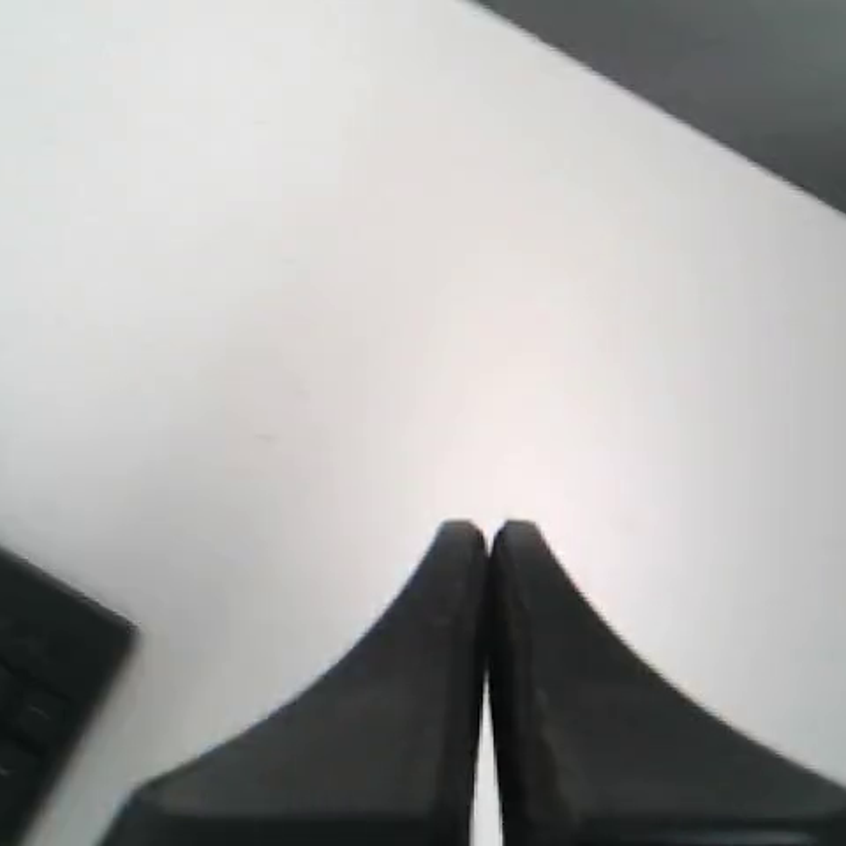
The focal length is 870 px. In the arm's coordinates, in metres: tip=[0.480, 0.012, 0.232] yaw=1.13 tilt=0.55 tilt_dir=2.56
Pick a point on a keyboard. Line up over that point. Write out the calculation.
Keyboard: pixel (18, 656)
Going straight down, the gripper lands at: (420, 577)
Offset right in the picture ≈ -0.146 m
Offset up in the picture ≈ -0.028 m
Picture right, in the arm's axes = (cos(yaw), sin(yaw)) = (cos(1.13), sin(1.13)) = (0.427, 0.904)
Picture up, in the arm's axes = (-sin(yaw), cos(yaw)) = (-0.904, 0.427)
Move = offset right × picture right + offset up × picture up = -0.146 × (0.427, 0.904) + (-0.028) × (-0.904, 0.427) = (-0.037, -0.144) m
Goal = tip + move = (0.480, 0.012) + (-0.037, -0.144) = (0.443, -0.132) m
Distance to move = √((-0.037)² + (-0.144)²) = 0.149 m
Lined up before moving (within 0.02 m)? 0.149 ≥ 0.02, so no
